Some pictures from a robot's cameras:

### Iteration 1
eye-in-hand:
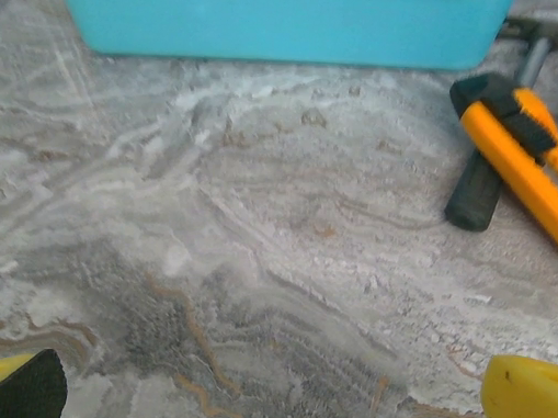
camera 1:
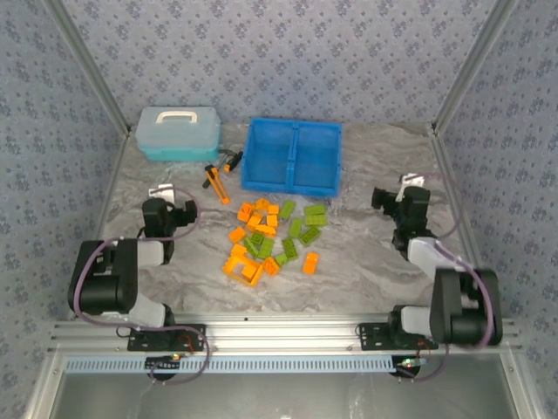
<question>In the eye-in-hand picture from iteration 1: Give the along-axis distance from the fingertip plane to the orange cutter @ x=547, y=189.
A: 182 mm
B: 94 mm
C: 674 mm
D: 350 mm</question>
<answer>B</answer>

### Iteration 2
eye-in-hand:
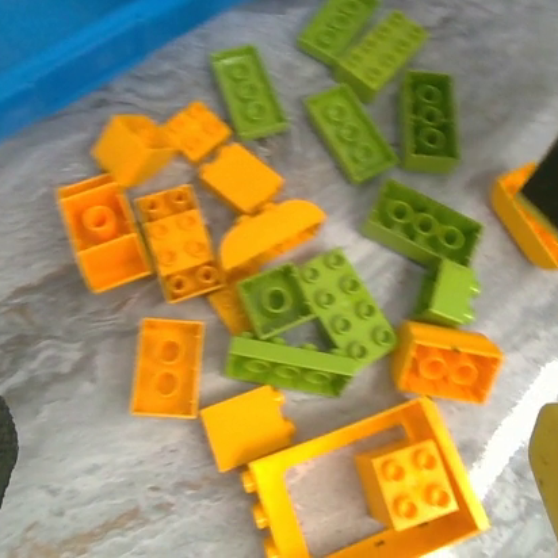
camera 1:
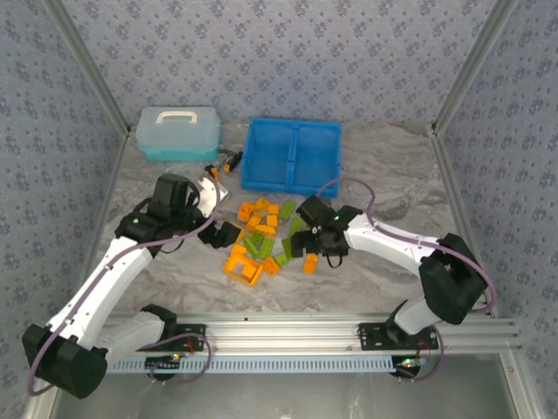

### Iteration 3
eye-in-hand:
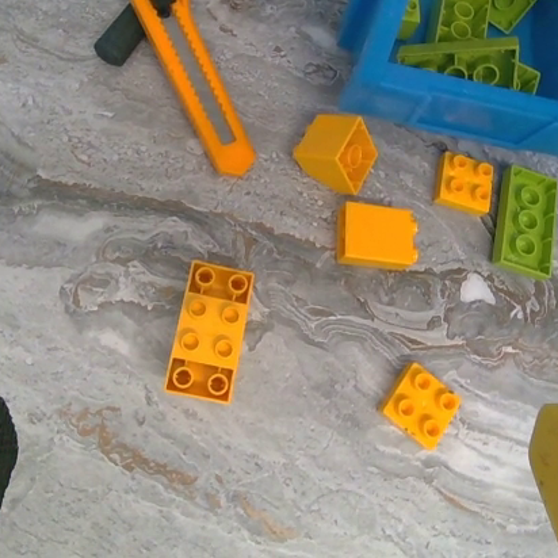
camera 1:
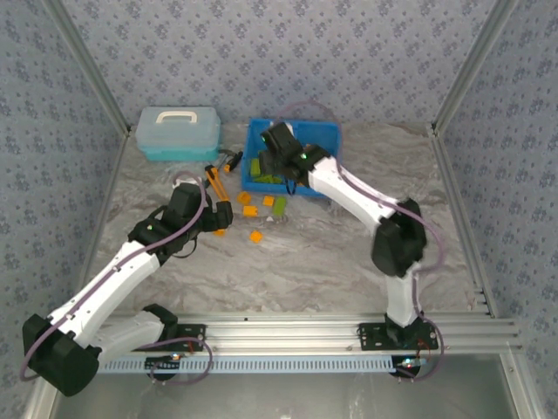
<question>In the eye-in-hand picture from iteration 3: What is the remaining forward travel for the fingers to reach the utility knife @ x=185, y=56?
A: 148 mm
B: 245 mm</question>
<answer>B</answer>
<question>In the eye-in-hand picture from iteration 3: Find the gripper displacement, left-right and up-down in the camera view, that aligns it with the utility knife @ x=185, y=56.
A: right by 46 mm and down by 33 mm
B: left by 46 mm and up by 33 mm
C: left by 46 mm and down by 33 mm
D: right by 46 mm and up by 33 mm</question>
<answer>B</answer>
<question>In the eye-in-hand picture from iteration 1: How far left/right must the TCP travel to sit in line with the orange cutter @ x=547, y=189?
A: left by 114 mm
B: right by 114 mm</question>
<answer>B</answer>
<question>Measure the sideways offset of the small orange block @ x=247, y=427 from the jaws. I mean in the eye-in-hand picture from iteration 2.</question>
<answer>left by 9 mm</answer>
